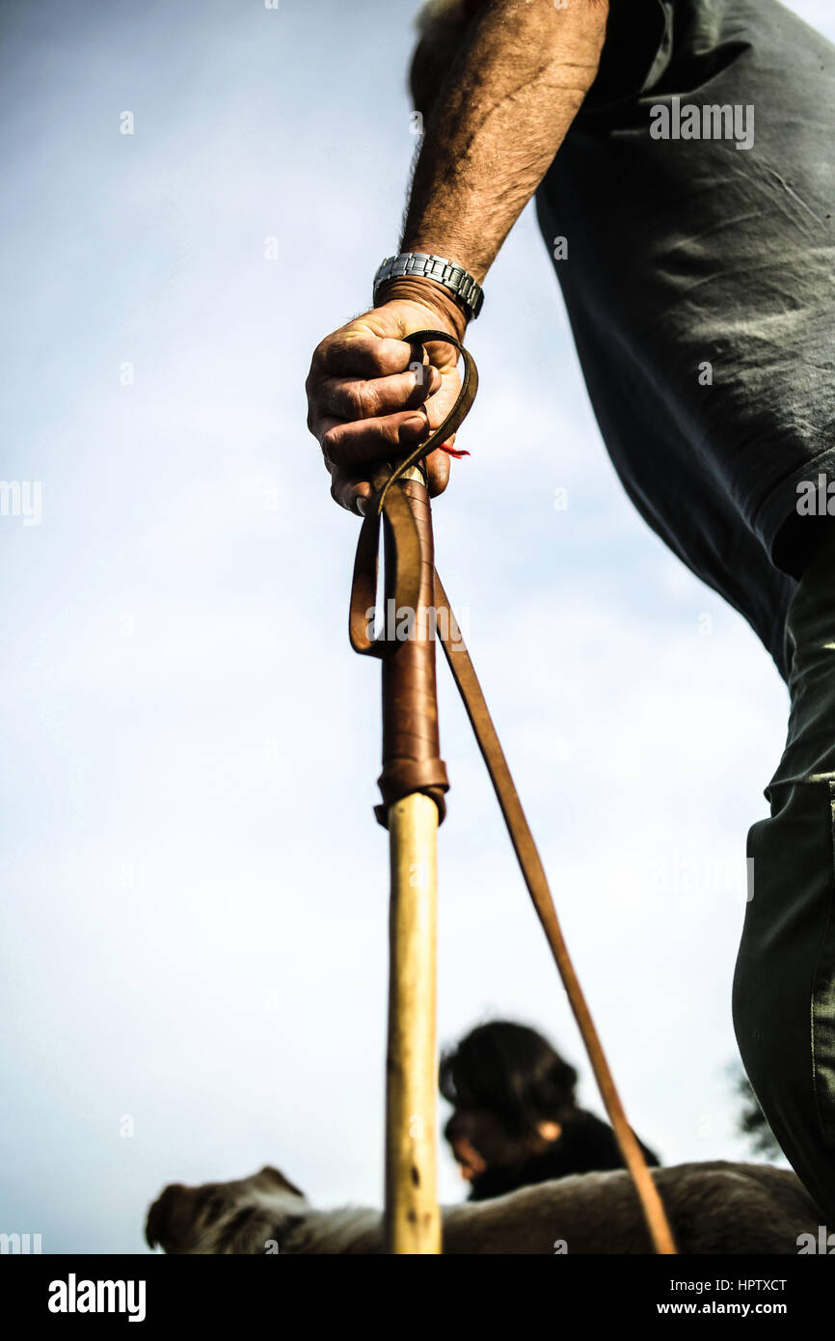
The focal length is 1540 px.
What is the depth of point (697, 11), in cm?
107.8
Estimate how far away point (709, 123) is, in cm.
105.2
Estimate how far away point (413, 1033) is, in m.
0.673
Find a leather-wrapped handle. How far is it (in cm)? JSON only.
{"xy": [405, 608], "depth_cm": 77.4}
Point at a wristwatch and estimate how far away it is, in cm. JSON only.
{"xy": [440, 277], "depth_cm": 94.7}
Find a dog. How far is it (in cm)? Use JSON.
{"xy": [500, 1220], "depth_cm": 185.4}
